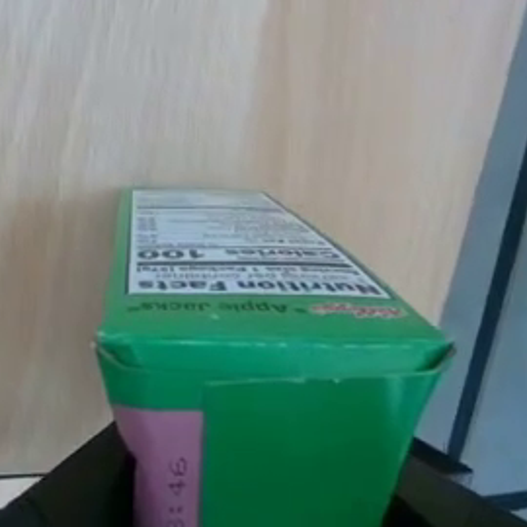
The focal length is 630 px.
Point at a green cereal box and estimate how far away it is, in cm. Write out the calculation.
Location: (266, 381)
Opposite edges: (121, 436), (412, 436)
Apparent size = 412 - 121 = 291 px
Physical size ~ 3.3 cm
Distance = focal length * physical size / apparent size = 630 * 3.3 / 291 = 7.1 cm
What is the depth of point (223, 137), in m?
0.189
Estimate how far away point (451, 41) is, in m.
0.214
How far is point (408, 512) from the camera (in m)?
0.072
